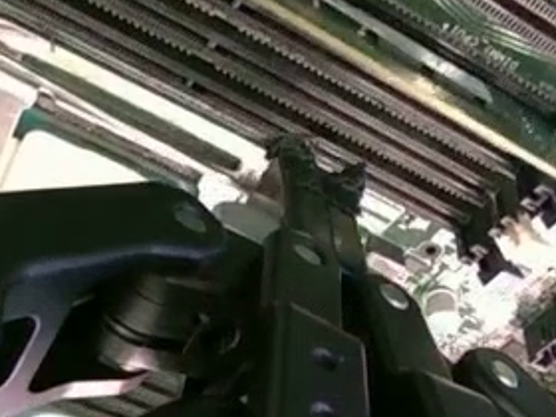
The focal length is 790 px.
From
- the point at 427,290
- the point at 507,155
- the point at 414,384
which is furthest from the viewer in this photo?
the point at 427,290

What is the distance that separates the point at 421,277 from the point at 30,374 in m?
0.124

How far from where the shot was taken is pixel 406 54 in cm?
13.6

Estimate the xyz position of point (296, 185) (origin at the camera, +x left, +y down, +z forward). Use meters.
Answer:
(-0.003, -0.004, 0.143)

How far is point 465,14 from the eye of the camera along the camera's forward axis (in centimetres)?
15.5

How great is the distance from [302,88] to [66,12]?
4.9cm

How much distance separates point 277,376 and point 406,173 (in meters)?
0.103

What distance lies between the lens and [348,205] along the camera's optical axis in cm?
14.9

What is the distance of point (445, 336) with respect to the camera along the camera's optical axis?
0.704 ft

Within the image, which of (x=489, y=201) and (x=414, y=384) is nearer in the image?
(x=414, y=384)

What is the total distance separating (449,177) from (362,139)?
2.1cm

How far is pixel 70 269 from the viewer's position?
0.303 ft

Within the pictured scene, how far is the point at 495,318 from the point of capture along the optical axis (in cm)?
20.9

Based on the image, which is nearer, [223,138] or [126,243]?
[126,243]

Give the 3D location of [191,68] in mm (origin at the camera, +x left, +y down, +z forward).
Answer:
(18, -28, 161)

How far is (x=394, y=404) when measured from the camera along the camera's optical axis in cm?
9.9

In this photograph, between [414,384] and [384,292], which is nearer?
[414,384]

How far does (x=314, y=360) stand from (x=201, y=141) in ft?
0.304

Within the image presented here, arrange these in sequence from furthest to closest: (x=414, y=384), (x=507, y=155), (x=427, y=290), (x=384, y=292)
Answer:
(x=427, y=290)
(x=507, y=155)
(x=384, y=292)
(x=414, y=384)

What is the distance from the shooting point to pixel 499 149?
0.170 metres

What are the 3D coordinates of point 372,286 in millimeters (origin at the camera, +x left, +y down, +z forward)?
(-15, 12, 123)

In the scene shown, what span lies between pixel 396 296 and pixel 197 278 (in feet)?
0.110

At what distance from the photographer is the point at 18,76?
0.535ft
